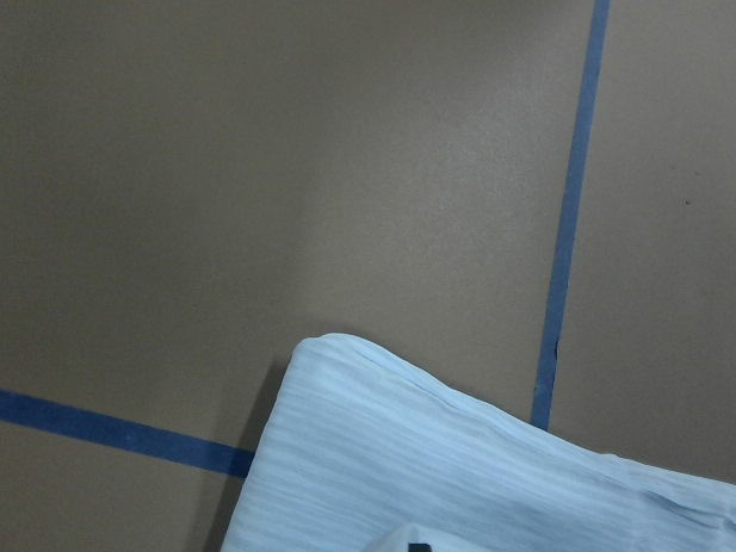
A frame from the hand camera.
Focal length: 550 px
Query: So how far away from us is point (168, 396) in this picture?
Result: 20.3 cm.
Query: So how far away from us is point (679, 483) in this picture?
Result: 25.9 cm.
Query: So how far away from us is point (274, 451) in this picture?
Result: 20.2 cm.
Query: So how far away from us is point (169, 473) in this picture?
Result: 19.8 cm.
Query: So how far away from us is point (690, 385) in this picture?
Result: 28.0 cm.
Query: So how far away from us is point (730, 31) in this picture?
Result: 34.2 cm.
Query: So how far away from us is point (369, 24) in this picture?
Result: 26.1 cm.
